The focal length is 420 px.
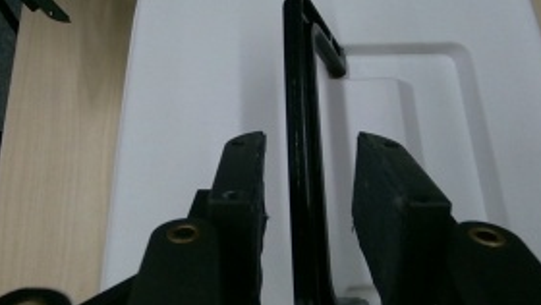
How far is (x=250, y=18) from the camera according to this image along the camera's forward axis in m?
0.179

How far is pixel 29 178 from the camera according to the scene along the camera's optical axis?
0.308 metres

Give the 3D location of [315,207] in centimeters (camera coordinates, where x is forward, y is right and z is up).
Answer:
(9.2, 1.0, -1.2)

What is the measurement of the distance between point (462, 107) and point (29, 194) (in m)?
0.291

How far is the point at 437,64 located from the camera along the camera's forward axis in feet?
0.574

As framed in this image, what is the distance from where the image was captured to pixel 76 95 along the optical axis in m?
0.329

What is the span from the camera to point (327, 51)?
0.156 m

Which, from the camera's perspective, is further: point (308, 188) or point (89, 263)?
point (89, 263)

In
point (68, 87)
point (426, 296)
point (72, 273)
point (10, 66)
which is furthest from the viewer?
point (10, 66)

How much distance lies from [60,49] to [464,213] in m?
0.327

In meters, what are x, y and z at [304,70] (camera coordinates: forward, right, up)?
(0.111, 0.009, 0.022)

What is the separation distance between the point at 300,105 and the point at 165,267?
56 mm

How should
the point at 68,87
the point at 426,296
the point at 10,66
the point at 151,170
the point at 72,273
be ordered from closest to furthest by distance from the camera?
1. the point at 426,296
2. the point at 151,170
3. the point at 72,273
4. the point at 68,87
5. the point at 10,66

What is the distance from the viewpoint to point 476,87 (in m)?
0.166

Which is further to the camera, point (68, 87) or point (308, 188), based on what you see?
point (68, 87)

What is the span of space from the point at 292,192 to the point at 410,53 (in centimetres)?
11.0

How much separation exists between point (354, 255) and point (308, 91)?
0.185 ft

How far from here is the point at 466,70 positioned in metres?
0.171

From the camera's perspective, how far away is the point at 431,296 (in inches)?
3.04

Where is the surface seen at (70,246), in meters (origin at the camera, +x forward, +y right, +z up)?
(0.293, -0.139, -0.065)

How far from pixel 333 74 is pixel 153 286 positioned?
128mm

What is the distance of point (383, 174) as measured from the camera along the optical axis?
8.3 cm

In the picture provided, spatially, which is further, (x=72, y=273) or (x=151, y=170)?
(x=72, y=273)
